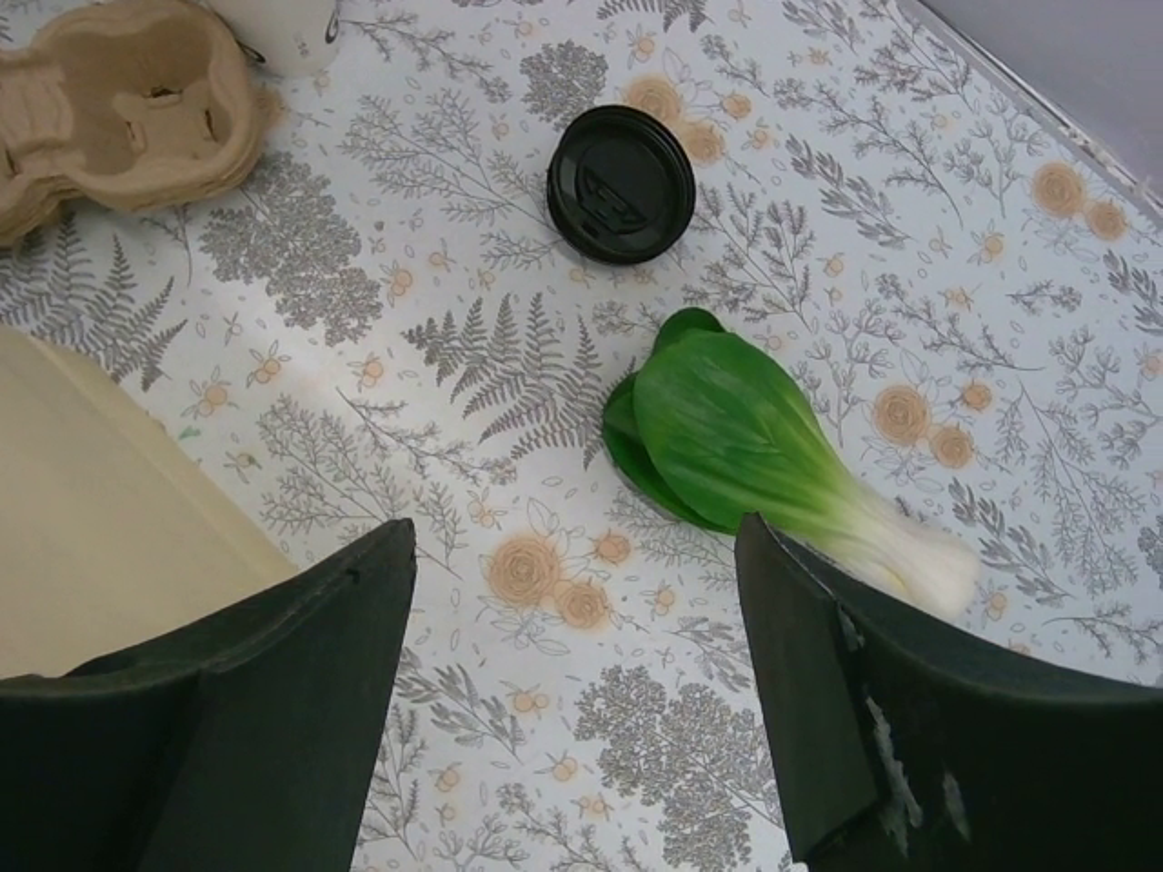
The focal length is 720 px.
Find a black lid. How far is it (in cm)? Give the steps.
Location: (620, 168)
Opposite edges: (587, 255), (654, 121)
Span in the image = sqrt((654 - 587)^2 + (255 - 121)^2) = 150 px
Real span ≈ 9.4 cm
Depth = focal length * real span / span in the image = 720 * 9.4 / 150 = 45.1 cm
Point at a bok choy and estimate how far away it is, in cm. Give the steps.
Location: (713, 431)
Opposite edges: (636, 373), (957, 614)
Span in the image = sqrt((957 - 636)^2 + (614 - 373)^2) = 401 px
Real span ≈ 22.9 cm
Depth = focal length * real span / span in the image = 720 * 22.9 / 401 = 41.1 cm
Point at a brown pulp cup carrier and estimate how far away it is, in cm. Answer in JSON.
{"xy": [131, 109], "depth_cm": 41.5}
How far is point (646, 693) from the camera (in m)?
0.435
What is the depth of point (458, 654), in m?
0.426
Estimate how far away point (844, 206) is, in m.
0.478
